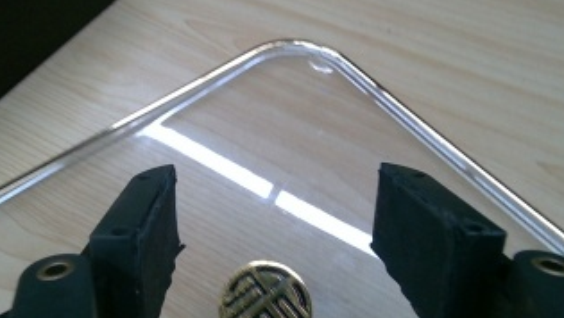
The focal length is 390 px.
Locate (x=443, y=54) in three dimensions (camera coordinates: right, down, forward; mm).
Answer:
(97, -64, 249)

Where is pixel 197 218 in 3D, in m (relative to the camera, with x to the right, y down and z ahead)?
(-0.040, 0.029, 0.182)

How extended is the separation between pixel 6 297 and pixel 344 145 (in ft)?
0.574

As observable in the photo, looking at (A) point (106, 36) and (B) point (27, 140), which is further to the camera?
(A) point (106, 36)

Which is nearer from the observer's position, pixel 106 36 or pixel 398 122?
pixel 398 122

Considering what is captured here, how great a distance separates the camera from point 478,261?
0.241ft

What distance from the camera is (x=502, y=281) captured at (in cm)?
7.4

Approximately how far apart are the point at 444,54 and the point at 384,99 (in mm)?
56

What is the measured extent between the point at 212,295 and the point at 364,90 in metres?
0.141

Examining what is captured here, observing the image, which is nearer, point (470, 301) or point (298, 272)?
point (470, 301)

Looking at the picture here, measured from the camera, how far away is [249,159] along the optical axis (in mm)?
202

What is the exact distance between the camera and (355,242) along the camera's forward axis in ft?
0.594

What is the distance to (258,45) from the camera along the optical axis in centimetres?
24.7

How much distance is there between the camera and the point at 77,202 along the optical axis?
183 millimetres

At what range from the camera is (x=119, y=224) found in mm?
71

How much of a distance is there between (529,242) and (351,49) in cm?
14.0

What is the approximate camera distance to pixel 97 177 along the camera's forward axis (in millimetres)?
191

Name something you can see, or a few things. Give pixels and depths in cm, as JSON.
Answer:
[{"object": "round gold knob", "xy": [265, 306], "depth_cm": 13.7}]
